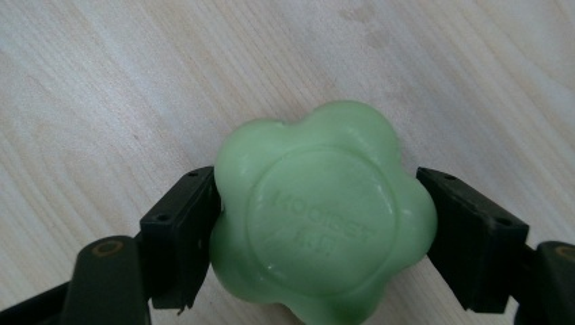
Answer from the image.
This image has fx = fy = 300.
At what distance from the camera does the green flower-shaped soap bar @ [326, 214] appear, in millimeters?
approximately 68 millimeters

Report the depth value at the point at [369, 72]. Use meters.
approximately 0.11 meters

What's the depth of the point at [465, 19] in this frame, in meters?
approximately 0.11 meters

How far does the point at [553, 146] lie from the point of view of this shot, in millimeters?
approximately 113 millimeters

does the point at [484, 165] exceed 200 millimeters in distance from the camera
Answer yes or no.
no

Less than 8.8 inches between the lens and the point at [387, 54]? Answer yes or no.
yes

